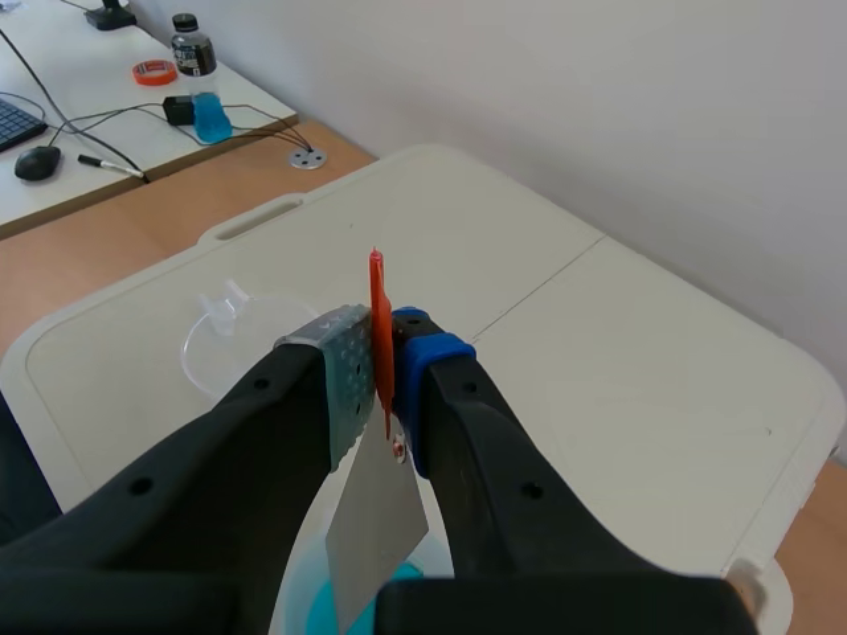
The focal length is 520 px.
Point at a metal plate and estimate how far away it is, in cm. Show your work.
Position in the image: (301, 159)
Endpoints: (289, 158), (326, 158)
Span in pixels = 326 − 289 = 37 px
Actual span ≈ 7.3 cm
Depth = focal length × actual span ÷ span in pixels = 520 × 7.3 ÷ 37 = 102.6 cm
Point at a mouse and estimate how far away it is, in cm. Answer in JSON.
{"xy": [36, 164], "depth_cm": 91.3}
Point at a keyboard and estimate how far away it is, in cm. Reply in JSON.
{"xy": [24, 131], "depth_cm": 98.1}
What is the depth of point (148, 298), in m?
0.480
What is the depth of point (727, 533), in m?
0.366
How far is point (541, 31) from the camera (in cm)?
62.8
